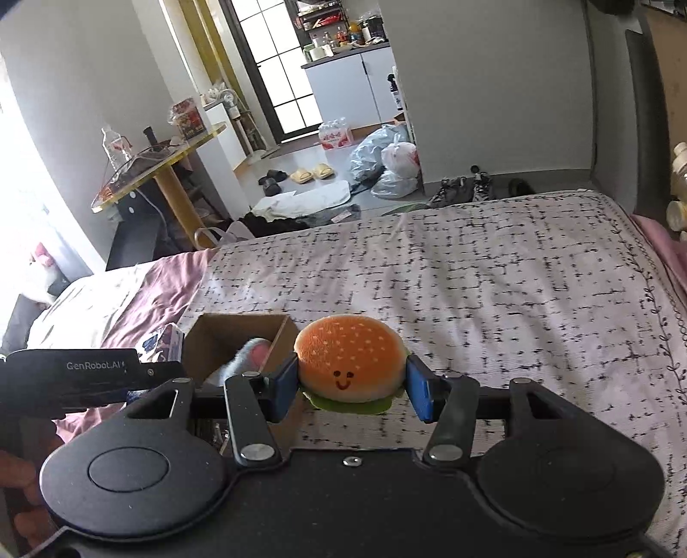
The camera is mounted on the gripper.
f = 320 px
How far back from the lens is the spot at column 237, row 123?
2720 millimetres
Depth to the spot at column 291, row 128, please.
3043 millimetres
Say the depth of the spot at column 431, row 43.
1021 millimetres
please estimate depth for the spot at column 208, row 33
2209 millimetres
